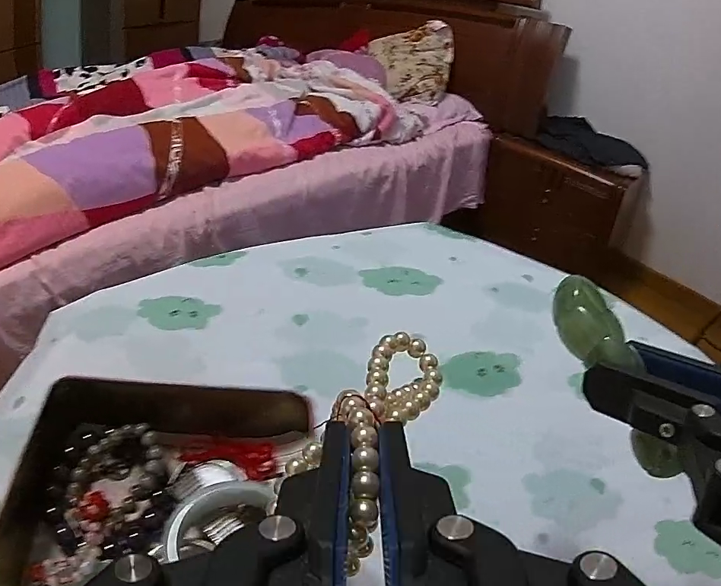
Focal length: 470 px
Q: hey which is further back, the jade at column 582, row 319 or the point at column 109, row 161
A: point at column 109, row 161
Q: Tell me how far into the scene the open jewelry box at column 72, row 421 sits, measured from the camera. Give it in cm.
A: 22.7
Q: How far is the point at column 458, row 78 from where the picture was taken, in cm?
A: 168.7
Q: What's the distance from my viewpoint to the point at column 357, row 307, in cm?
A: 37.5
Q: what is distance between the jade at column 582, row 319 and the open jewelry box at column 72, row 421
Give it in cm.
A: 26.5
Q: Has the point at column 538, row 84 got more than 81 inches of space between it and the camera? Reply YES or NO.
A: NO
